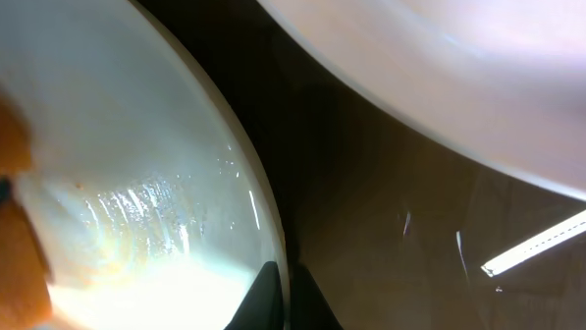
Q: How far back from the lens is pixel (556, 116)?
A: Pixel (556, 116) sits about 2.6 inches away.
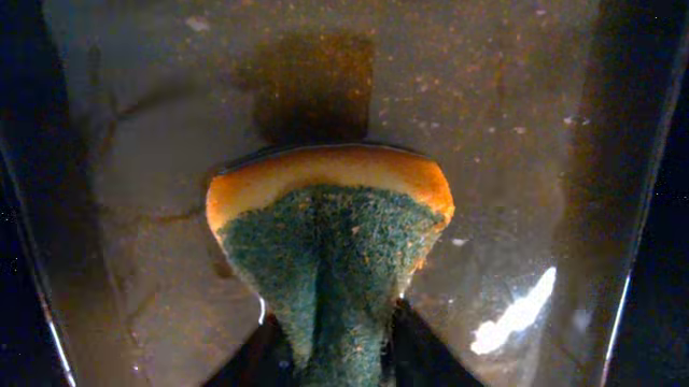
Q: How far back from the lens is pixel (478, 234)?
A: Pixel (478, 234) sits about 4.1 inches away.
